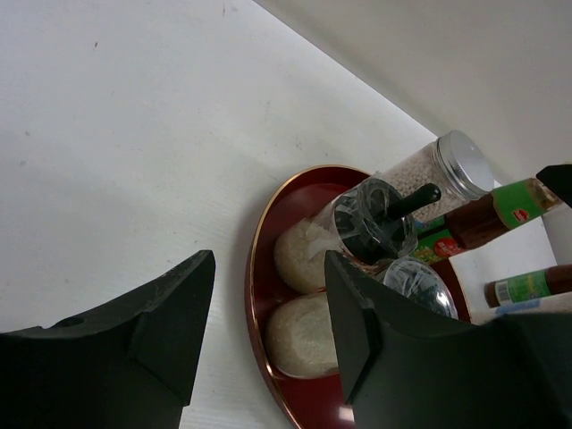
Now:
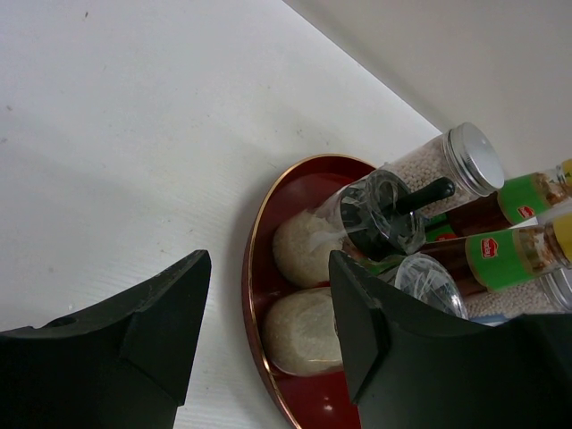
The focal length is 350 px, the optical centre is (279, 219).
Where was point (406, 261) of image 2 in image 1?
[394, 264]
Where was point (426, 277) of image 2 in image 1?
[414, 279]
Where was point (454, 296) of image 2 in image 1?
[443, 296]
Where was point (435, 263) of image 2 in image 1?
[424, 265]
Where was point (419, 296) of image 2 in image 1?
[407, 296]
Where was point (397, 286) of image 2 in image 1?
[387, 286]
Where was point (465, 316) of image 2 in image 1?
[454, 316]
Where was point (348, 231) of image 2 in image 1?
[342, 237]
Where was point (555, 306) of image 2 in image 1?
[552, 305]
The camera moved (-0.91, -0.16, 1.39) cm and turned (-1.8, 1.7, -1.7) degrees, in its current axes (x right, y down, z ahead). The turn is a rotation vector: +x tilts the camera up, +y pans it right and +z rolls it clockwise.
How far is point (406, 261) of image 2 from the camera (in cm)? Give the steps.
Match in image 1: (394, 264)
Lens distortion: small
Without the rotation = (394, 264) rotated by (1.8, -1.7, 1.7) degrees = (381, 256)
Disparity in x = 381 - 406 = -25 px
Pixels from centre = 381 - 279 = 102 px
Depth = (focal length × move right - pixels from centre × move ahead) / disparity = (350 × (-0.91) - 102 × 1.39) / (-25) = (-318.5 - 141.78) / (-25) = -460.28 / (-25) = 18.4 cm
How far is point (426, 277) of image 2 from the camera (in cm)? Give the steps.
Match in image 1: (414, 279)
Lens distortion: small
Without the rotation = (414, 279) rotated by (1.8, -1.7, 1.7) degrees = (400, 271)
Disparity in x = 400 - 426 = -26 px
Pixels from centre = 400 - 279 = 121 px
Depth = (focal length × move right - pixels from centre × move ahead) / disparity = (350 × (-0.91) - 121 × 1.39) / (-26) = (-318.5 - 168.19) / (-26) = -486.69 / (-26) = 18.7 cm
